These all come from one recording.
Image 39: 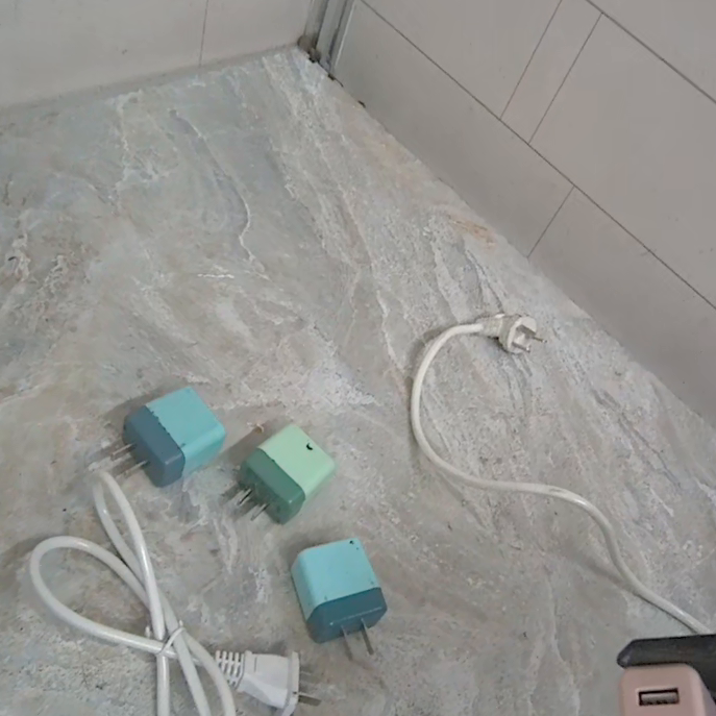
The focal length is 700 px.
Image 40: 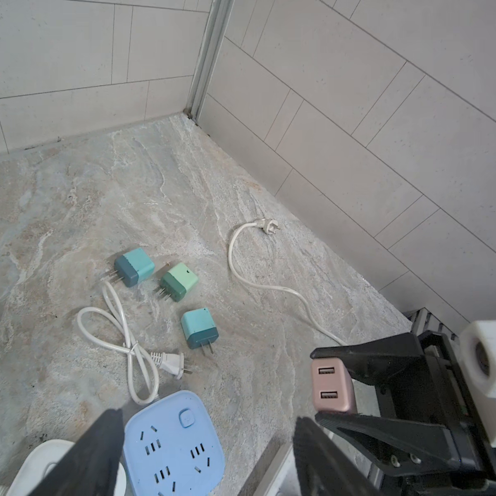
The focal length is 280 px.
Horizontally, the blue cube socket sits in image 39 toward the left.
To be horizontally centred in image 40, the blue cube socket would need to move right.
